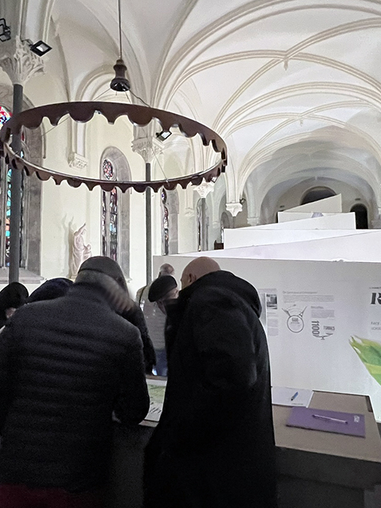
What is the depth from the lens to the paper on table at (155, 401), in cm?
245.5
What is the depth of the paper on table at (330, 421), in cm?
203.1
